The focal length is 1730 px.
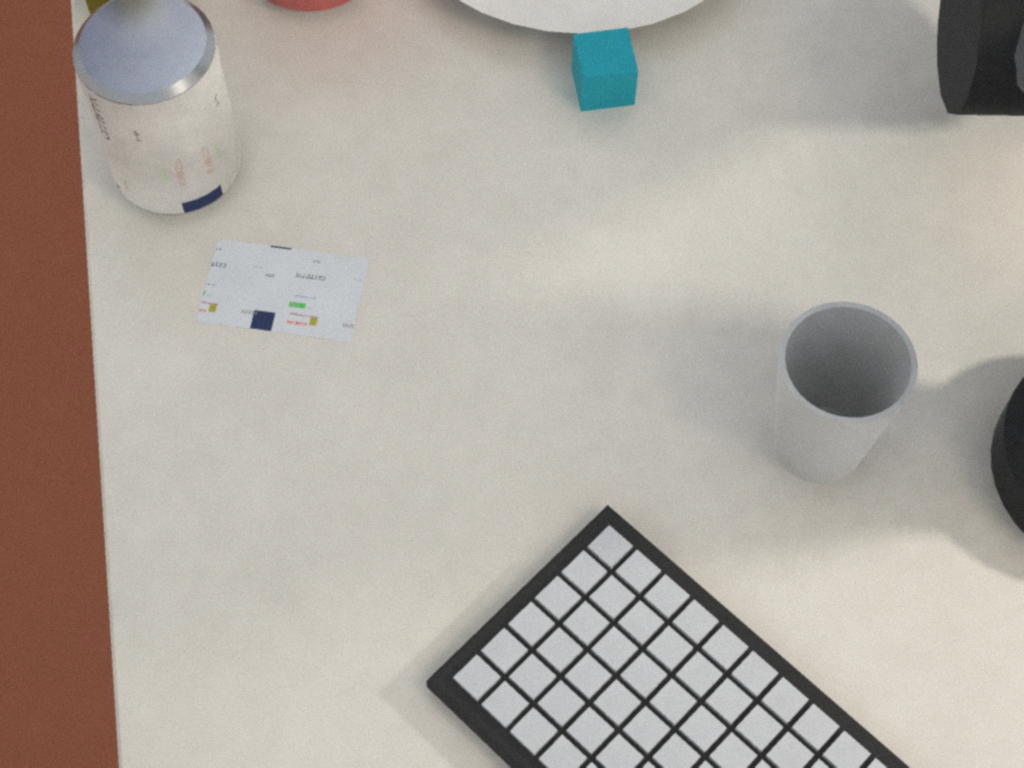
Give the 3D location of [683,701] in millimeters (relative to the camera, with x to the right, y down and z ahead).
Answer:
(82, 152, 830)

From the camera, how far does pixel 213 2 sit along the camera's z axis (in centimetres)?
105.1

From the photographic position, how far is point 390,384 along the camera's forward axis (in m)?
0.929

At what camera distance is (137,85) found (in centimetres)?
88.5

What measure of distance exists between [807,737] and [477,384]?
25.5cm

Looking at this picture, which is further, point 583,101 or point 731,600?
point 583,101

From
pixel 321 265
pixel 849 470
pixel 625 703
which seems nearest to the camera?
pixel 625 703

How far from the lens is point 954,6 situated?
922mm

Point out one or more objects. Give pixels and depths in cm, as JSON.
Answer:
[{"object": "can", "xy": [159, 103], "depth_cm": 88.6}, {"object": "block", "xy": [604, 69], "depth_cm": 98.8}]

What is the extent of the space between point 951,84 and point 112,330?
0.472 m

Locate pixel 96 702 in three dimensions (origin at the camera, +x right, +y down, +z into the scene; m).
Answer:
(-0.392, 0.300, 1.631)

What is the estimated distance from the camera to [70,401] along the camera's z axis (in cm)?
178.0

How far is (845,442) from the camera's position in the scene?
84.3 centimetres

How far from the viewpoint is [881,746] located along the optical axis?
823mm

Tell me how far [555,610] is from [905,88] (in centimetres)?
39.4

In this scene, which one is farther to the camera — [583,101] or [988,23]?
[583,101]

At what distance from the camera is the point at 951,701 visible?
2.783 ft

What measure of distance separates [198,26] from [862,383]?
1.282 feet
